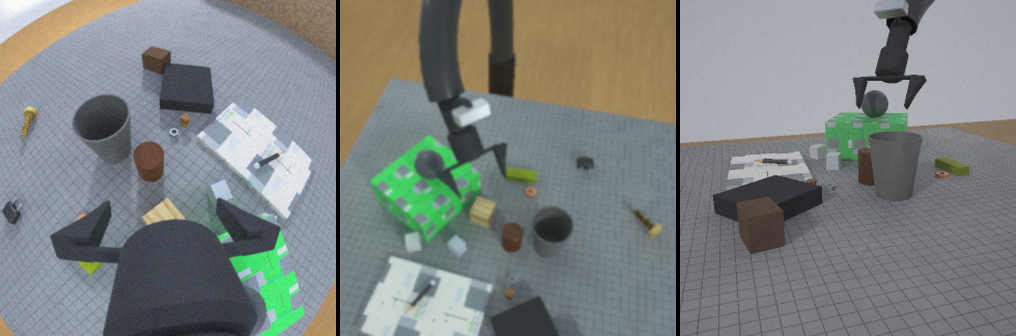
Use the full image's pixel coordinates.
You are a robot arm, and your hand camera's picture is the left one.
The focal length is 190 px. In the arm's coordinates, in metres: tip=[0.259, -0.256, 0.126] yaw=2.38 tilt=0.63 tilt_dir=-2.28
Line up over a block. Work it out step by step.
Block: at (162, 213)
Spot straight below the gripper: (163, 218)
Gap right in the picture: about -0.001 m
Gap up in the picture: about 0.007 m
Picture right, in the arm's axes = (cos(yaw), sin(yaw)) = (cos(2.38), sin(2.38)) = (-0.724, 0.690)
Picture up, in the arm's axes = (-sin(yaw), cos(yaw)) = (-0.690, -0.724)
Move = gap right * picture right + gap up * picture up = -0.001 * (-0.724, 0.690) + 0.007 * (-0.690, -0.724) = (-0.004, -0.006) m
Goal = tip + move = (0.259, -0.256) + (-0.004, -0.006) = (0.255, -0.262) m
Distance to move = sqrt((-0.004)^2 + (-0.006)^2) = 0.007 m
Lined up already (within 0.02 m)? 0.007 < 0.02, so yes
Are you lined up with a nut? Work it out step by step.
Nut: at (173, 131)
Spot straight below the gripper: (163, 218)
Gap right in the picture: about 0.027 m
Gap up in the picture: about 0.172 m
Picture right, in the arm's axes = (cos(yaw), sin(yaw)) = (cos(2.38), sin(2.38)) = (-0.724, 0.690)
Picture up, in the arm's axes = (-sin(yaw), cos(yaw)) = (-0.690, -0.724)
Move = gap right * picture right + gap up * picture up = 0.027 * (-0.724, 0.690) + 0.172 * (-0.690, -0.724) = (-0.138, -0.106) m
Goal = tip + move = (0.259, -0.256) + (-0.138, -0.106) = (0.121, -0.362) m
Distance to move = sqrt((-0.138)^2 + (-0.106)^2) = 0.174 m
Lined up (within 0.02 m)? 0.174 >= 0.02, so no
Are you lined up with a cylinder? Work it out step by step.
Cylinder: at (149, 161)
Spot straight below the gripper: (163, 218)
Gap right in the picture: about -0.019 m
Gap up in the picture: about 0.080 m
Picture right, in the arm's axes = (cos(yaw), sin(yaw)) = (cos(2.38), sin(2.38)) = (-0.724, 0.690)
Picture up, in the arm's axes = (-sin(yaw), cos(yaw)) = (-0.690, -0.724)
Move = gap right * picture right + gap up * picture up = -0.019 * (-0.724, 0.690) + 0.080 * (-0.690, -0.724) = (-0.041, -0.071) m
Goal = tip + move = (0.259, -0.256) + (-0.041, -0.071) = (0.218, -0.327) m
Distance to move = sqrt((-0.041)^2 + (-0.071)^2) = 0.082 m
Lined up (within 0.02 m)? 0.082 >= 0.02, so no
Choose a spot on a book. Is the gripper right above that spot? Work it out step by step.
Book: at (254, 144)
Spot straight below the gripper: (163, 218)
Gap right in the picture: about 0.186 m
Gap up in the picture: about 0.135 m
Picture right, in the arm's axes = (cos(yaw), sin(yaw)) = (cos(2.38), sin(2.38)) = (-0.724, 0.690)
Picture up, in the arm's axes = (-sin(yaw), cos(yaw)) = (-0.690, -0.724)
Move = gap right * picture right + gap up * picture up = 0.186 * (-0.724, 0.690) + 0.135 * (-0.690, -0.724) = (-0.228, 0.031) m
Goal = tip + move = (0.259, -0.256) + (-0.228, 0.031) = (0.031, -0.225) m
Distance to move = sqrt((-0.228)^2 + 0.031^2) = 0.230 m
Lined up (within 0.02 m)? 0.230 >= 0.02, so no
